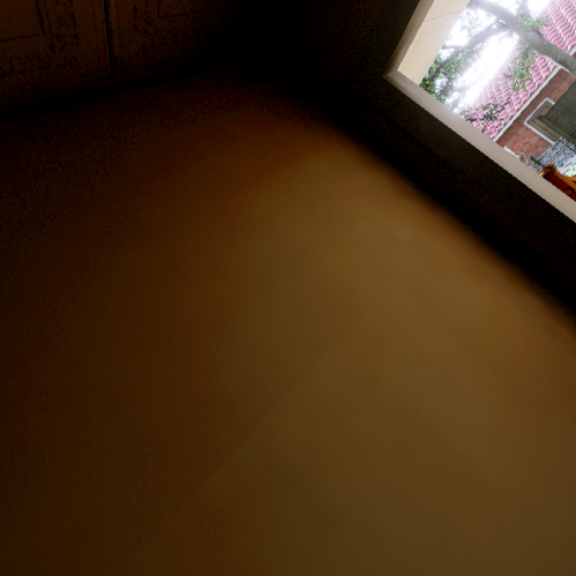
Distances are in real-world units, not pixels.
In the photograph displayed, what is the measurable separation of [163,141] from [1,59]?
52 cm

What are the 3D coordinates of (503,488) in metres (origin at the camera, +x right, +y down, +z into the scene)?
(0.63, 0.59, 1.08)

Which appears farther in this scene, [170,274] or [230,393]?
[170,274]

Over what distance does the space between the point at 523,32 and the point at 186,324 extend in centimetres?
2030

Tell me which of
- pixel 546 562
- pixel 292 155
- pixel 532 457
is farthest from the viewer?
pixel 292 155

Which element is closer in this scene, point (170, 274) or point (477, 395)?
point (170, 274)

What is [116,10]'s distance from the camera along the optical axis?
4.30ft

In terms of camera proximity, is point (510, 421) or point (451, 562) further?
point (510, 421)

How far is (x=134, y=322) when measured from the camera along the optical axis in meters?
1.01

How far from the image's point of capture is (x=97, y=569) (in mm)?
727

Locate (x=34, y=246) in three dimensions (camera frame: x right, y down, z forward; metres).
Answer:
(-0.73, -0.12, 1.04)

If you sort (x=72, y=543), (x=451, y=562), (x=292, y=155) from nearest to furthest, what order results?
(x=72, y=543) → (x=451, y=562) → (x=292, y=155)

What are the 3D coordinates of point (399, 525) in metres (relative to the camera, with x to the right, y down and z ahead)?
(0.28, 0.61, 0.94)

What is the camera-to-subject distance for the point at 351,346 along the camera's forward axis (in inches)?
46.6

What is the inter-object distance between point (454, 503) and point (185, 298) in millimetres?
950

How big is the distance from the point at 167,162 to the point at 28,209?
1.61 ft

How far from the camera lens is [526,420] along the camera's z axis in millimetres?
1233

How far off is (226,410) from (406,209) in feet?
3.86

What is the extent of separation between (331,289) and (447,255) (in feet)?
1.97

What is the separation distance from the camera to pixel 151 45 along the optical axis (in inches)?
59.3

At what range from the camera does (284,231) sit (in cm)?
136

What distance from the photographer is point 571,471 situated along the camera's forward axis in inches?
46.5

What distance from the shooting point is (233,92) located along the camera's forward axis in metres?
1.73
